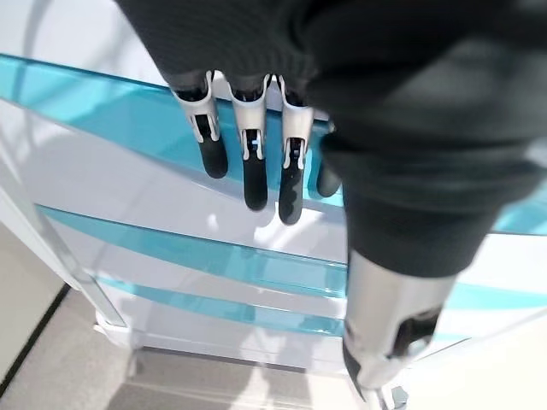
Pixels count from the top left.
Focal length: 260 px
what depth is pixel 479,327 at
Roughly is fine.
Roughly 27 centimetres

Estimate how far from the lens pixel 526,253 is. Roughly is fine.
Roughly 18 centimetres

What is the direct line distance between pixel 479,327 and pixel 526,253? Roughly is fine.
Roughly 13 centimetres

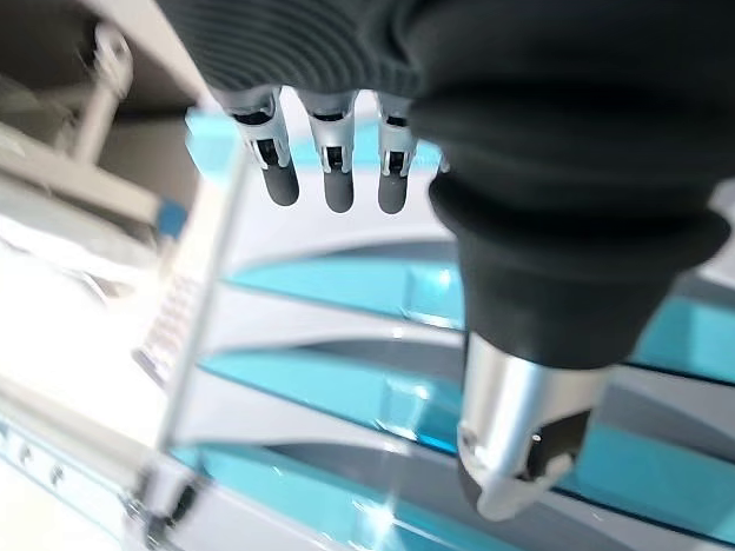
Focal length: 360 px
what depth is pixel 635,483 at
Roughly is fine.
Roughly 15 centimetres

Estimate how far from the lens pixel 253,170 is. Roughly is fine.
Roughly 31 centimetres

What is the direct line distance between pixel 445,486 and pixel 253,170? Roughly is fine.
Roughly 28 centimetres

